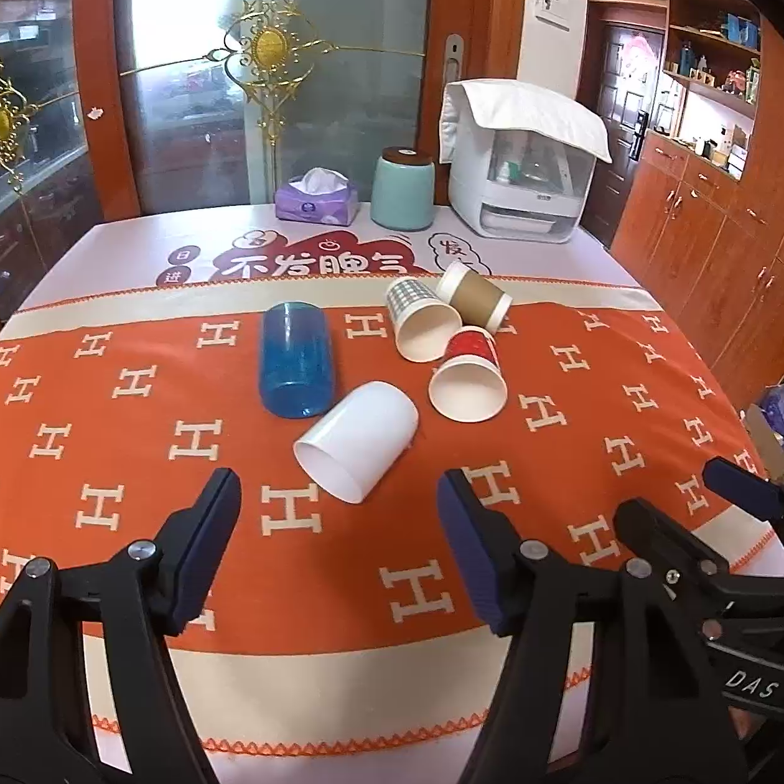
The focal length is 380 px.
Prompt: Need depth of the blue cup near <294, 359> from the camera.
Response: 13.4 inches

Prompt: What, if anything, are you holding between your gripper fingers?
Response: Nothing

Prompt: Estimate the distance that separates the blue cup near <294, 359> and the plain white cup near <358, 439>.
Response: 3.9 inches

Prompt: Measure the width of the blue cup near <294, 359> from the image.
Response: 2.7 inches

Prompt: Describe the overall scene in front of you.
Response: A table is covered with an orange cloth patterned with cream H shapes, and several cups lie on their sides on it. Behind them are a purple tissue box, a light teal canister with a brown lid and a white container draped with a white cloth. Glass-paneled doors with gold ornaments are in the background, with wooden cabinets to the right.

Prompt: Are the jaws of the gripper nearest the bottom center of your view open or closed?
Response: Open

